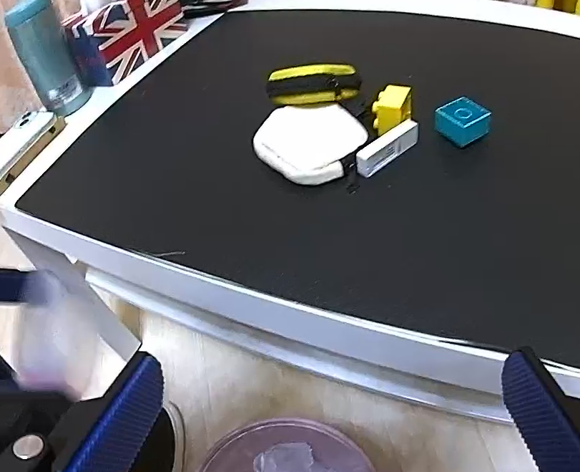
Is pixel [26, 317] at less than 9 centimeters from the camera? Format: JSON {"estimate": false}
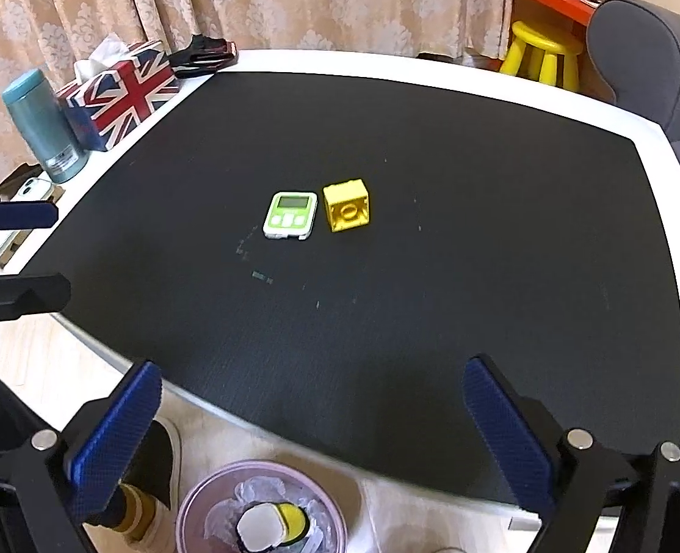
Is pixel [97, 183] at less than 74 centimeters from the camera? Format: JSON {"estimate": true}
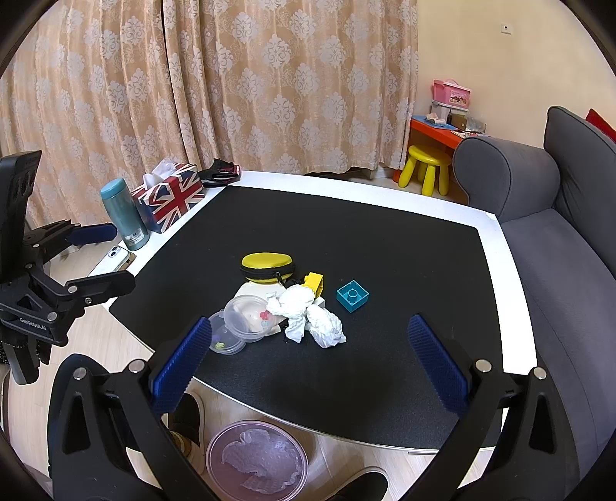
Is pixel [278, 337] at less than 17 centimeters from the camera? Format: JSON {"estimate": false}
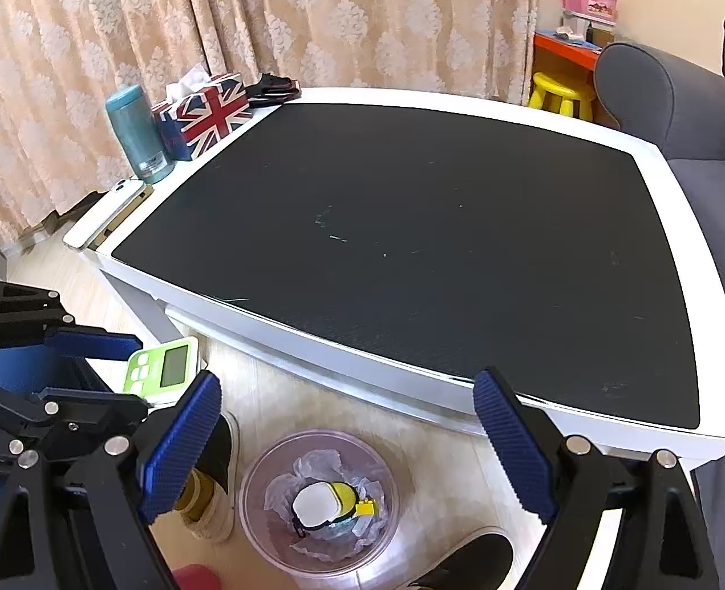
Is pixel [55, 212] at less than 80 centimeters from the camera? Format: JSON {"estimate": false}
